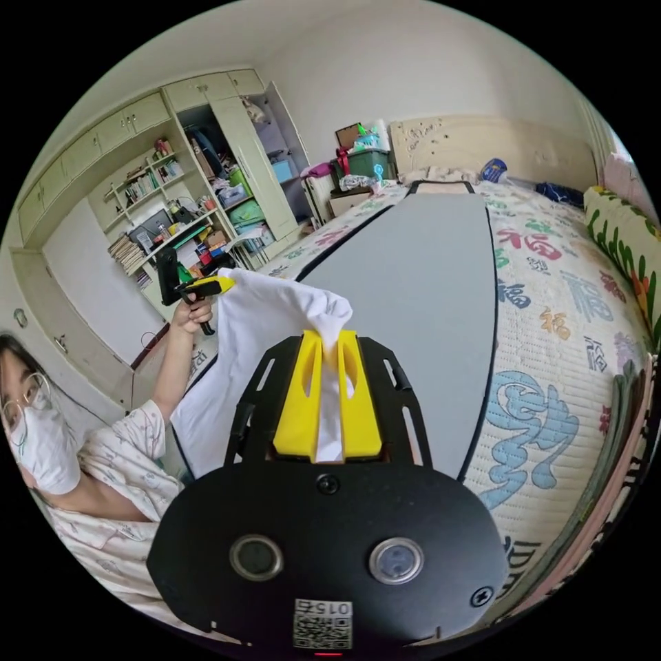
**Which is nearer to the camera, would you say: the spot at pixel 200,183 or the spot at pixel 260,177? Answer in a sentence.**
Between the spot at pixel 200,183 and the spot at pixel 260,177, the one that comes first in depth is the spot at pixel 200,183.

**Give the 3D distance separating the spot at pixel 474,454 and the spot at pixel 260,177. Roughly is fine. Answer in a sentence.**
The spot at pixel 474,454 and the spot at pixel 260,177 are 12 feet apart.

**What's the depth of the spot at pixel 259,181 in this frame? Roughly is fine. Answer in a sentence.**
Relative to the camera, the spot at pixel 259,181 sits at a depth of 7 feet.

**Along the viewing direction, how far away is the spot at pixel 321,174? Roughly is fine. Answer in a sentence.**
The distance from the camera to the spot at pixel 321,174 comes out to 7 feet.

